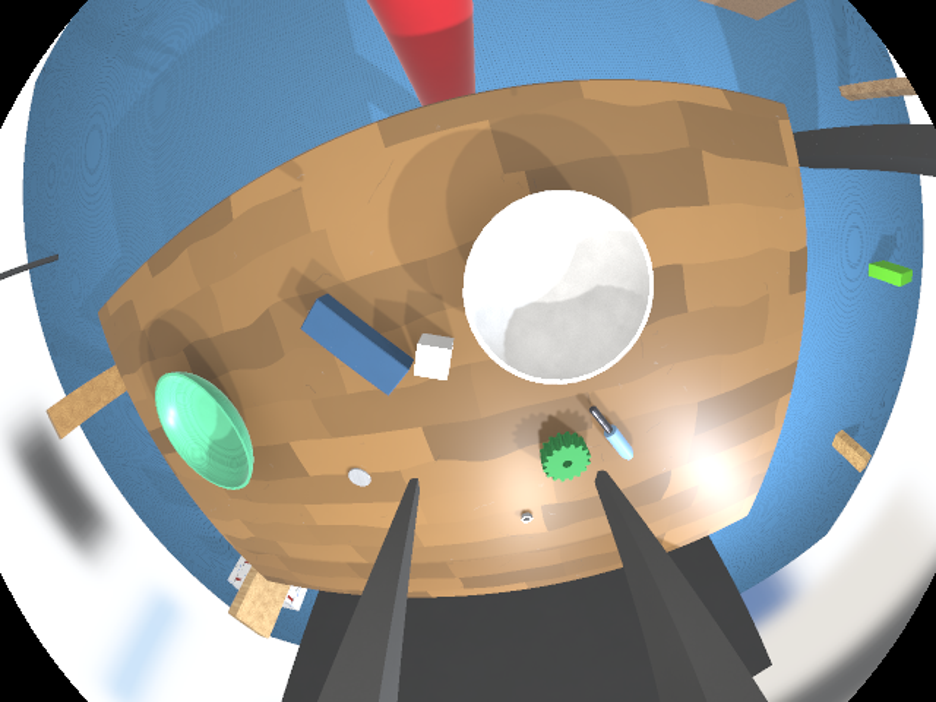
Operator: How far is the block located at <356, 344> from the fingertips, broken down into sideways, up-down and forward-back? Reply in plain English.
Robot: 0.088 meters left, 0.021 meters up and 0.096 meters forward.
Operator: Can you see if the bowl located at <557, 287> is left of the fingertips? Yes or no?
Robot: No
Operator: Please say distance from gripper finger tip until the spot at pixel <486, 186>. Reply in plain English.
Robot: That's about 0.163 meters.
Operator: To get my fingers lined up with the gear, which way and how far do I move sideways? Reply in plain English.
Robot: 0.057 meters right, roughly.
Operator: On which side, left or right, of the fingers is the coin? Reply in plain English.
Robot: Going by the photo, left.
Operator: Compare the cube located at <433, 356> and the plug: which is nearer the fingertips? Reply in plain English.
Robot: The cube — that one's closer.
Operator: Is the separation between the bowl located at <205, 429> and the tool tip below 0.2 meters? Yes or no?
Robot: No
